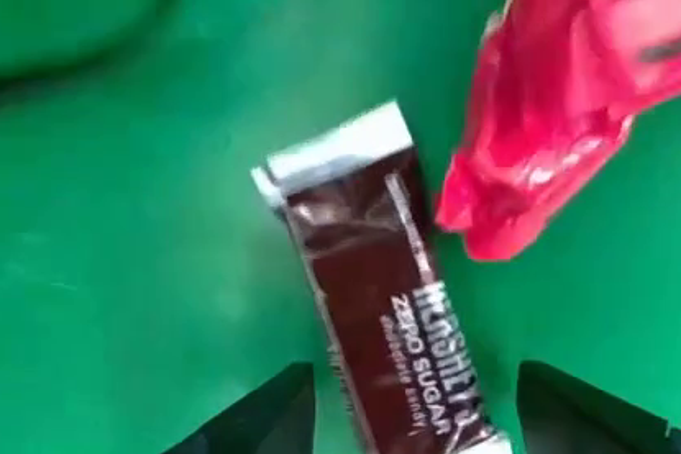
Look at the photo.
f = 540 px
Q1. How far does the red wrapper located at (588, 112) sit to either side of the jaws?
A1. 2.3 centimetres right.

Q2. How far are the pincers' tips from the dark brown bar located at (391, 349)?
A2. About 1.1 centimetres.

